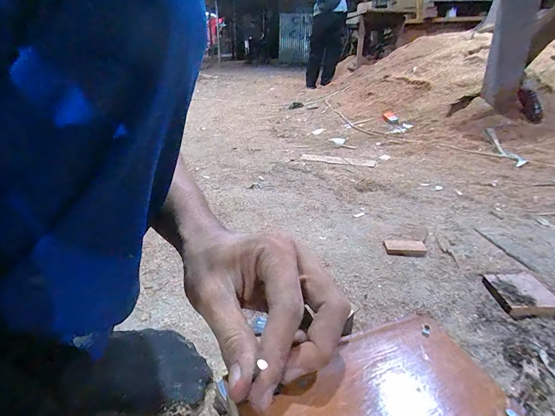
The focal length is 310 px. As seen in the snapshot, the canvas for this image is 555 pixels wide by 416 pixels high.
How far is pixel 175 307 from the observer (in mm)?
483

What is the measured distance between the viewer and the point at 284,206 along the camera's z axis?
0.874 m

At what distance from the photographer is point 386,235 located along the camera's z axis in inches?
27.66

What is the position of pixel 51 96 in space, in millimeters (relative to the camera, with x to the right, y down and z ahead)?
(-126, -62, 173)

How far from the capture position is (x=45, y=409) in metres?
0.316

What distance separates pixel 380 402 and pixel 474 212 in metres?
0.845

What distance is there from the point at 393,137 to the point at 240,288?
1616mm

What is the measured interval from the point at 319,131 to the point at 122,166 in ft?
6.011

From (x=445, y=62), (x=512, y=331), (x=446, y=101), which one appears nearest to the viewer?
(x=512, y=331)

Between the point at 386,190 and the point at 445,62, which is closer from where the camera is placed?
the point at 386,190

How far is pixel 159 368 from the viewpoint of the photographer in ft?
1.161

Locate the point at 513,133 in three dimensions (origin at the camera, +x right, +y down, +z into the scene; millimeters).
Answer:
(1115, -354, 1475)

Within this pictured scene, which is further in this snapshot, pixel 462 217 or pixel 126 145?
pixel 462 217

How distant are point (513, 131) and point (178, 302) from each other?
5.456ft

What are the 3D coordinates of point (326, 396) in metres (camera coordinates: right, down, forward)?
(0.026, 0.101, 0.168)

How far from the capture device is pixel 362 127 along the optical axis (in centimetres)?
193.4

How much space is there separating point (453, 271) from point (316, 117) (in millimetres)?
1920

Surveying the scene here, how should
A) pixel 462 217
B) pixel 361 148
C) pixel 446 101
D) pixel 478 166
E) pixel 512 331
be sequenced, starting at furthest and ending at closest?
pixel 446 101 → pixel 361 148 → pixel 478 166 → pixel 462 217 → pixel 512 331

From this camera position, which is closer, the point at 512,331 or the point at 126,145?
the point at 126,145

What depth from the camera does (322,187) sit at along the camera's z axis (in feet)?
3.439

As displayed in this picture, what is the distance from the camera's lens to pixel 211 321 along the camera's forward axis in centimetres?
18.1

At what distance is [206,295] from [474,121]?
1955 mm

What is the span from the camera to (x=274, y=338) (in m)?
0.160
